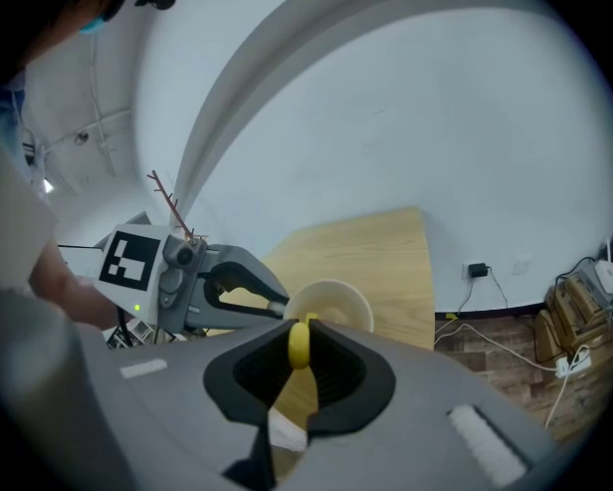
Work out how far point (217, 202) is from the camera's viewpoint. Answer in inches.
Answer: It's 41.7 inches away.
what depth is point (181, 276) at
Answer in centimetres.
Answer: 11.8 centimetres, roughly.
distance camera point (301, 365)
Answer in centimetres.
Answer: Depth: 8.2 centimetres.
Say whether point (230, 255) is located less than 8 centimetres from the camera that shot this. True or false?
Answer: False
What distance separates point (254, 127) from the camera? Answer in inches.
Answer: I'd estimate 22.0 inches.
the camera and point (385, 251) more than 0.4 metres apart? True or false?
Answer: False
